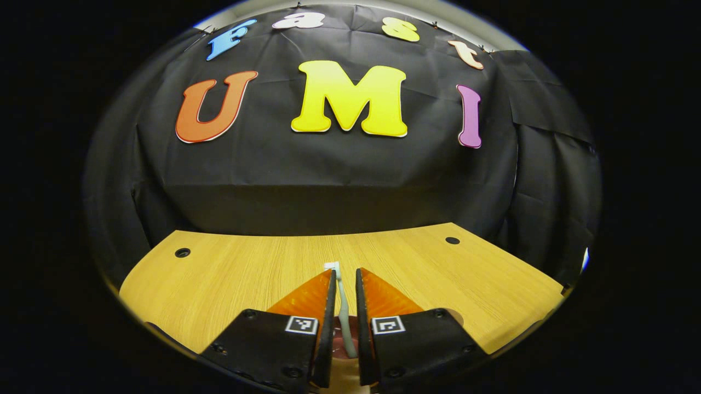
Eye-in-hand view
Give me the direct distance from the spot at x=361, y=189 to the spot at x=438, y=81.
A: 59.1cm
B: 106.3cm
-> A
How far away from the viewer does the spot at x=242, y=167 sit?
A: 41.8cm
B: 14.3cm
C: 8.3cm
D: 24.4cm
-> A
distance from the spot at x=443, y=139 to the spot at x=392, y=222?
A: 37.9cm
B: 14.5cm
C: 23.4cm
D: 61.4cm
-> A
